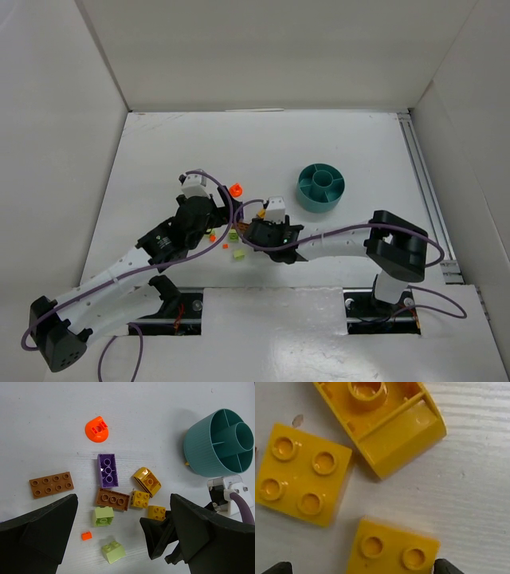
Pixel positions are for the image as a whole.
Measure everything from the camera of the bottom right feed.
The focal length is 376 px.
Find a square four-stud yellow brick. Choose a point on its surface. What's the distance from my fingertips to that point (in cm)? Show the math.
Where the fingertips would meet: pixel (363, 568), depth ≈ 14.9 cm
Square four-stud yellow brick: pixel (302, 474), depth ≈ 14.1 cm
Ahead = object depth − fingertip depth = 14.1 − 14.9 = -0.8 cm
Right of the fingertips ≈ -2.3 cm
Down from the fingertips ≈ -3.6 cm
Total distance = √(ahead² + right² + down²) = √((-0.8)² + (-2.3)² + (-3.6)²) = 4.3 cm
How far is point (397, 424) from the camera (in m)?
0.136
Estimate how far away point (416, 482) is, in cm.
15.7
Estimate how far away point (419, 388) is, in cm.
13.1
